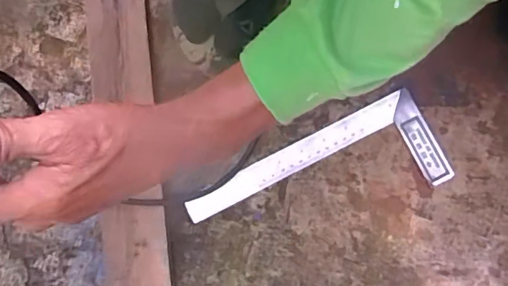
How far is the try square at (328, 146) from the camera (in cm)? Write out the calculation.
Edges: (193, 223), (419, 110)
True span ≈ 25.2 cm
Apparent span = sqrt((419 - 193)^2 + (223 - 110)^2) = 253 px
Focal length ≈ 490 px
Depth = focal length * true span / apparent span = 490 * 25.2 / 253 = 48.8 cm
